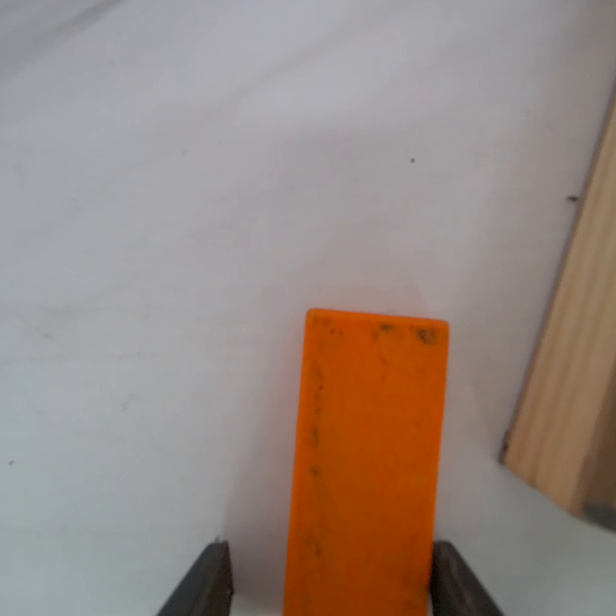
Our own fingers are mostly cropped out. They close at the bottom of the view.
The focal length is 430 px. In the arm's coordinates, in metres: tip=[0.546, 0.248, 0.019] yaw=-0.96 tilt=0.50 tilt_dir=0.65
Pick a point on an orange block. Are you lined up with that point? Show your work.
Orange block: at (365, 491)
Spot straight below the gripper: (327, 573)
Offset right in the image ≈ 0.008 m
Offset up in the image ≈ 0.021 m
Image right, in the arm's axes = (cos(yaw), sin(yaw)) = (cos(-0.96), sin(-0.96)) = (0.574, -0.819)
Image up, in the arm's axes = (-sin(yaw), cos(yaw)) = (0.819, 0.574)
Move = offset right · image right + offset up · image up = 0.008 · (0.574, -0.819) + 0.021 · (0.819, 0.574) = (0.022, 0.006) m
Goal = tip + move = (0.546, 0.248) + (0.022, 0.006) = (0.568, 0.254) m
Distance to move = √(0.022² + 0.006²) = 0.023 m
Lined up (within 0.02 m)? 0.023 ≥ 0.02, so no
